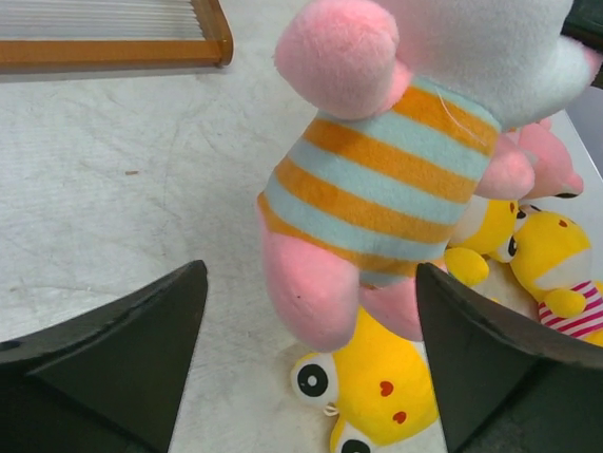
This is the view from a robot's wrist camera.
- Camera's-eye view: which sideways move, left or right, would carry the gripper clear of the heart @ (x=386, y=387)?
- left
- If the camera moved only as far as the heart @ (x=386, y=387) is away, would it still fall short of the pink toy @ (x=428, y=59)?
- no
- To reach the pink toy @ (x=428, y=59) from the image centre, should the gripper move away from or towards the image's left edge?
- away from
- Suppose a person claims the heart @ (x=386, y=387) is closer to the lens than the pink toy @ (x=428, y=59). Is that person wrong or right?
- wrong
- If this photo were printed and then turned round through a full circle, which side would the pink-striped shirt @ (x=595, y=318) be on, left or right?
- right
